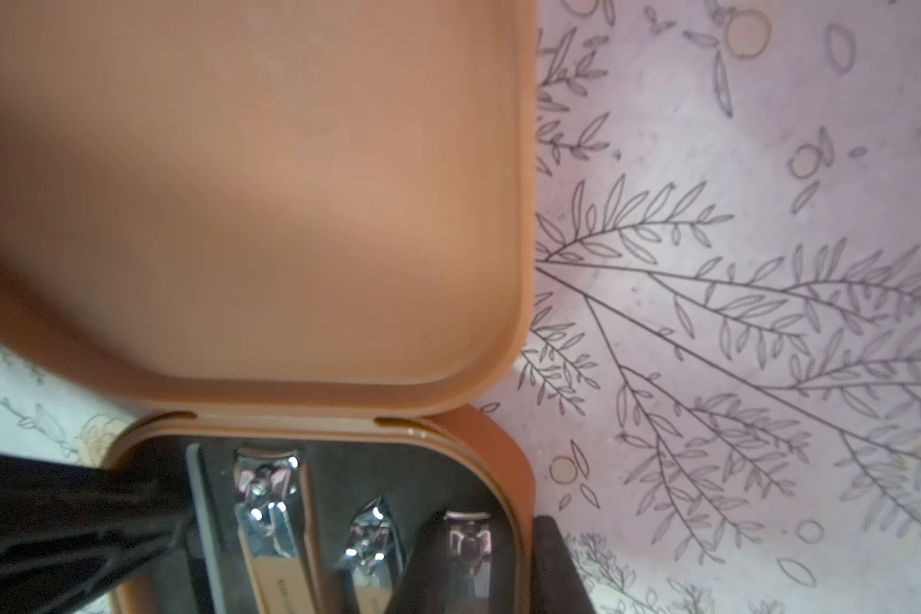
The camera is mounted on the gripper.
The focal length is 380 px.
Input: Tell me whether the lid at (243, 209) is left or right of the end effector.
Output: left
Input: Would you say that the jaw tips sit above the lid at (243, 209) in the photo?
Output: no
